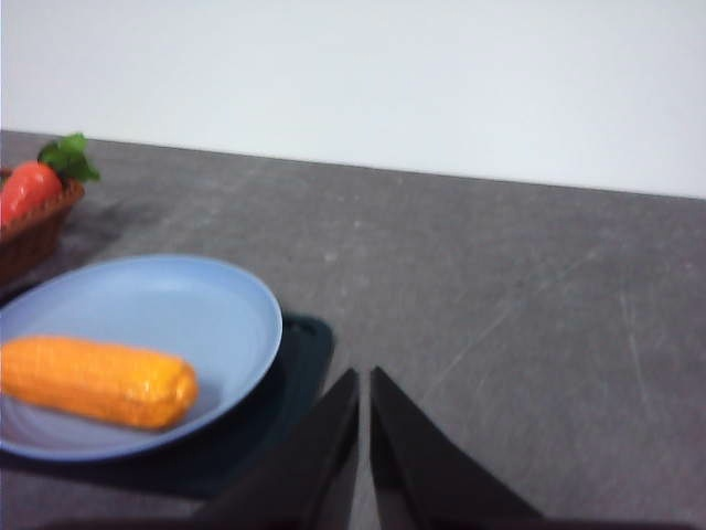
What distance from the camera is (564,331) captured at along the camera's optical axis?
1.372 ft

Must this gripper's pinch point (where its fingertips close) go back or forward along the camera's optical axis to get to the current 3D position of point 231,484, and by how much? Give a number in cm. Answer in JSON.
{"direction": "forward", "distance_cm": 15.0}

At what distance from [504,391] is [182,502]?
0.218 meters

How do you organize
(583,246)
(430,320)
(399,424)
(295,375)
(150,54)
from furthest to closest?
(150,54)
(583,246)
(430,320)
(295,375)
(399,424)

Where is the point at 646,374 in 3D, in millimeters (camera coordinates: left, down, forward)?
(-215, 84, 378)

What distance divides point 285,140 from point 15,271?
0.391 metres

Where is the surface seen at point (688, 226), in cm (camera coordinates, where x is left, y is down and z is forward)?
(-40.2, -4.5, 61.4)

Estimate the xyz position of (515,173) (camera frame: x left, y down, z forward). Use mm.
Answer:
(-216, -126, 699)

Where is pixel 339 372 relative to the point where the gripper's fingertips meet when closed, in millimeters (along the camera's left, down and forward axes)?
(17, 50, 237)

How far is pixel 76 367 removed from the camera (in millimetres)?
284

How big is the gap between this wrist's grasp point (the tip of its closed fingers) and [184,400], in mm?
195

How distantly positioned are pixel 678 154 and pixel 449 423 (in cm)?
55.1

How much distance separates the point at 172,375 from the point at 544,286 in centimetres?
34.5

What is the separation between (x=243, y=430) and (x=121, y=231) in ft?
1.006

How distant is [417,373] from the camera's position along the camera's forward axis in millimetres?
364

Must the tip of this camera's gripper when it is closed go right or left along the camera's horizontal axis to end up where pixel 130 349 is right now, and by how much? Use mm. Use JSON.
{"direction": "left", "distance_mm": 139}

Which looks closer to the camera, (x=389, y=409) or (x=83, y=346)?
(x=389, y=409)

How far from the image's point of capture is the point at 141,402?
271 mm

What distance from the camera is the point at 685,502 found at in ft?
0.938

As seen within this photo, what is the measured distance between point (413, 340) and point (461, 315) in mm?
59

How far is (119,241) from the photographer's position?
0.502 metres

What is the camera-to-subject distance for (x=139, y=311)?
0.394 metres

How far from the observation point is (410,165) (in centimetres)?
71.2

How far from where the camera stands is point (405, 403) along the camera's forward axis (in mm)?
100

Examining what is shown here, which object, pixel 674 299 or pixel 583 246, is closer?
pixel 674 299

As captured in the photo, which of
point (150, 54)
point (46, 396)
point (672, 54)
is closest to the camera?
point (46, 396)
